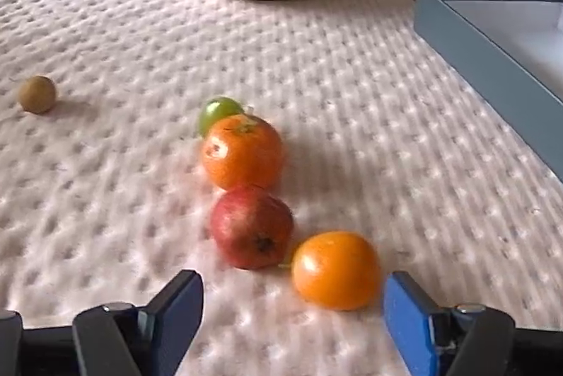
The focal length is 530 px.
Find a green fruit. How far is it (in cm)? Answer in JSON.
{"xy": [220, 111], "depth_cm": 27.1}
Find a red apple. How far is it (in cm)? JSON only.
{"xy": [251, 228], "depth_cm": 20.6}
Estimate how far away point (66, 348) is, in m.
0.088
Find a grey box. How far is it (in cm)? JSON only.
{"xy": [531, 111], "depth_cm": 29.4}
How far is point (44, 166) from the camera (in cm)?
26.1
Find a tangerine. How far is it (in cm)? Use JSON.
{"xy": [242, 150], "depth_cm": 24.1}
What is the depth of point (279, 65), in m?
0.362
